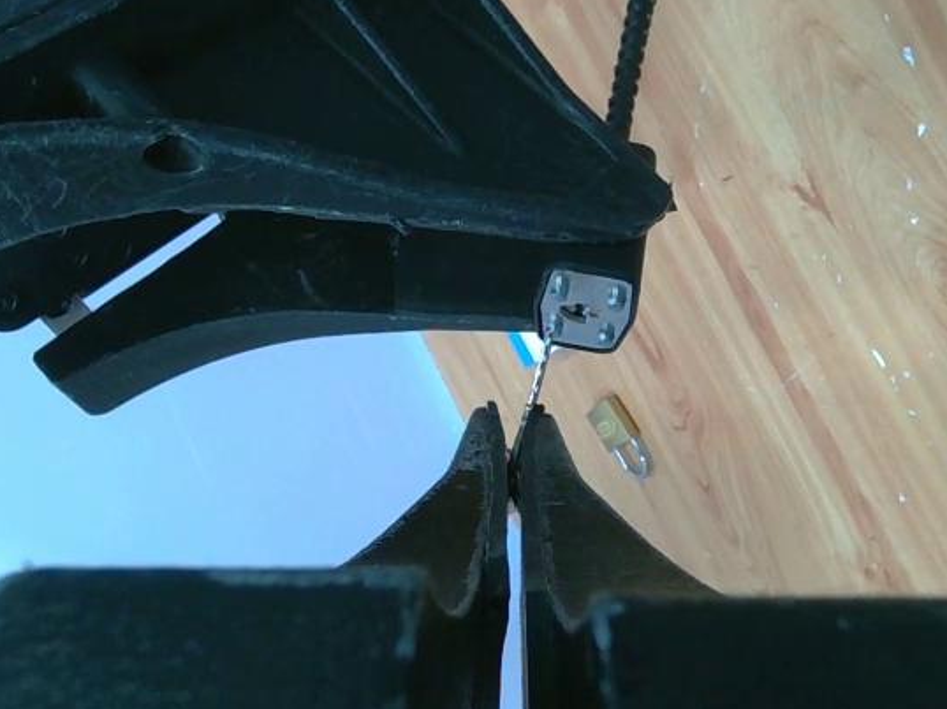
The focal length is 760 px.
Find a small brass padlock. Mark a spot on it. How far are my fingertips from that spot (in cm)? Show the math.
Where the fingertips would meet: at (518, 420), depth ~ 14.9 cm
Small brass padlock: at (613, 421), depth ~ 51.0 cm
Forward = object depth - fingertip depth = 51.0 - 14.9 = 36.1 cm
Right of the fingertips ~ 6.0 cm
Down from the fingertips ~ 4.3 cm
Straight-line distance = sqrt(forward**2 + right**2 + down**2) = sqrt(36.1**2 + 6.0**2 + 4.3**2) = 36.8 cm
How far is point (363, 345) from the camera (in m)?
0.761
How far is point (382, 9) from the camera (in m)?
0.139
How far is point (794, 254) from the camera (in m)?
0.341
